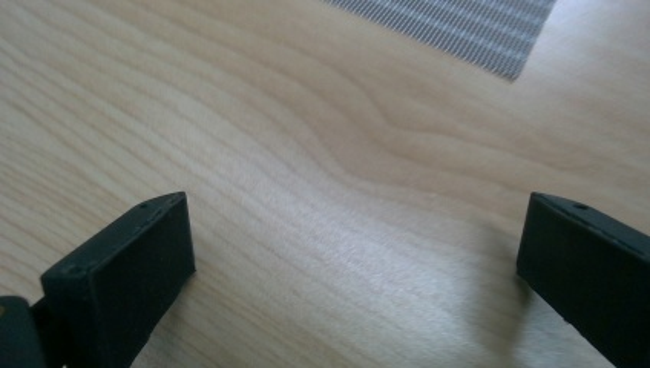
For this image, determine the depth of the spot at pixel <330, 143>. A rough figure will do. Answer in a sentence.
It's 12 cm away.
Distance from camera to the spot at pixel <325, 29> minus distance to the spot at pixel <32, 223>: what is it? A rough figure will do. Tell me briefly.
By about 4 cm.
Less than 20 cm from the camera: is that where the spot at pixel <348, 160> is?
yes
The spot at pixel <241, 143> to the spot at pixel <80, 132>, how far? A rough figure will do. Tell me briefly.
Around 6 cm, point to point.
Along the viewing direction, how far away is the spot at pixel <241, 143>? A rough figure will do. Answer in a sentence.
Its depth is about 12 cm.
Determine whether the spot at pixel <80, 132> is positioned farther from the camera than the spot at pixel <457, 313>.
yes
